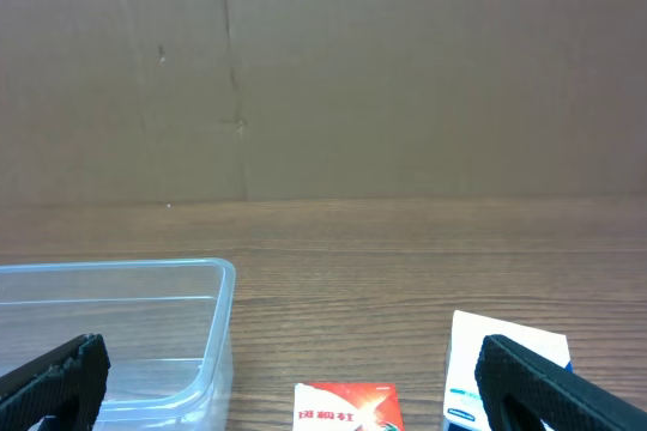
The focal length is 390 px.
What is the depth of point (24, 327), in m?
0.347
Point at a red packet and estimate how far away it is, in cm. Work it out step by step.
Position in the image: (336, 406)
Edges: (295, 407), (398, 407)
Span in pixels = 398 - 295 = 103 px
Real span: about 6.7 cm
Depth = focal length * real span / span in pixels = 390 * 6.7 / 103 = 25.4 cm
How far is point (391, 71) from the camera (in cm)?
53.7
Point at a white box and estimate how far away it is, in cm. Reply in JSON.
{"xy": [475, 327], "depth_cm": 30.2}
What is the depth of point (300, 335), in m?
0.358
